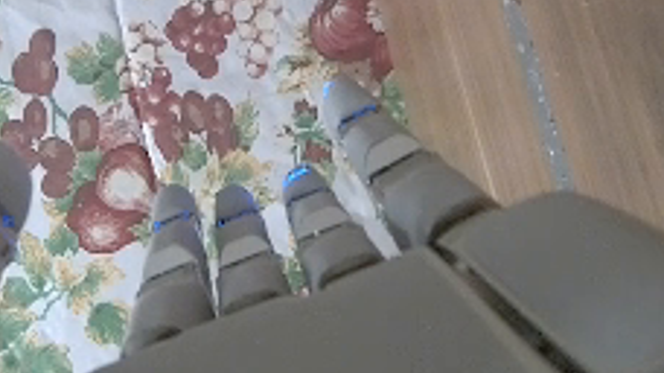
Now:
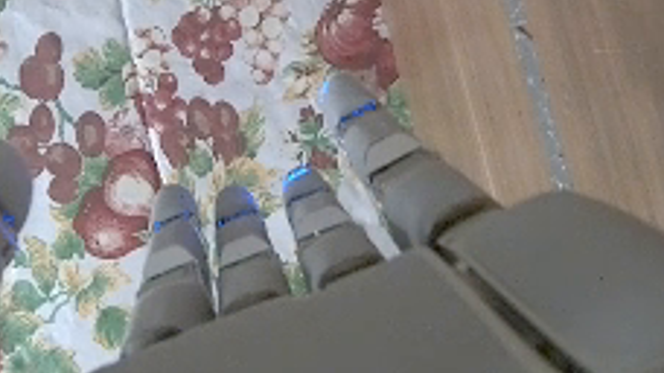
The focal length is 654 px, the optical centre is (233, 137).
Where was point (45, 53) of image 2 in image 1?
[38, 49]
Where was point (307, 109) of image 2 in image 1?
[301, 102]
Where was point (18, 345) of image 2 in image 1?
[11, 342]
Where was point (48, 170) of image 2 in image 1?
[41, 165]
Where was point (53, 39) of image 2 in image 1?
[47, 34]
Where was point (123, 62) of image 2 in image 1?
[117, 57]
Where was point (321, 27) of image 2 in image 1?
[315, 20]
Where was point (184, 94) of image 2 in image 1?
[178, 88]
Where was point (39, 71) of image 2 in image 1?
[32, 66]
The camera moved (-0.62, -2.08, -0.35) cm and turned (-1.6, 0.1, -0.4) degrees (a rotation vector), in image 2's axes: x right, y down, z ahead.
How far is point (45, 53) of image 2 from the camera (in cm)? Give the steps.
Same point in image 1: (38, 49)
Lens distortion: small, but non-square pixels can throw off triangulation
Depth ≈ 57.1 cm
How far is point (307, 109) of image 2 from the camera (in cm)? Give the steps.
Same point in image 1: (301, 102)
Lens distortion: small
Without the rotation = (301, 102) rotated by (1.6, -0.1, 0.4) degrees = (300, 84)
Shift in y = 84 - 109 = -25 px
Pixels from centre = 84 - 137 = -53 px
Depth = (focal length · move down - pixels from centre · move ahead) / shift = (654 · (-2.08) - (-53) · (-0.35)) / (-25) = (-1360.32 - 18.55) / (-25) = -1378.87 / (-25) = 55.2 cm
